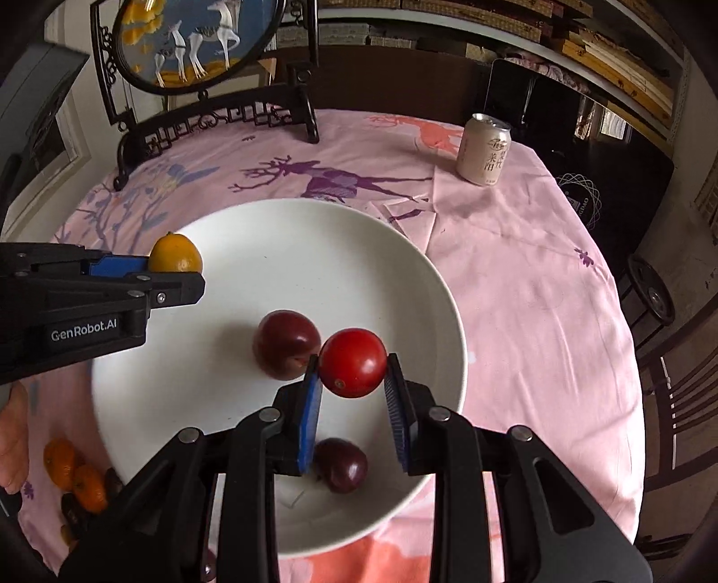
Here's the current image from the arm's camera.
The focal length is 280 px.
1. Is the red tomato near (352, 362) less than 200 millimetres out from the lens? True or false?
true
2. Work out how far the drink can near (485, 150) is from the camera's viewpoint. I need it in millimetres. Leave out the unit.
282
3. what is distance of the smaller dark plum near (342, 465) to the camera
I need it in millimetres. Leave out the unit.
110
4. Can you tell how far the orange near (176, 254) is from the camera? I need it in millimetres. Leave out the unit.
131
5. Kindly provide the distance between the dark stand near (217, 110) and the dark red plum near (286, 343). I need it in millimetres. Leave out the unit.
460
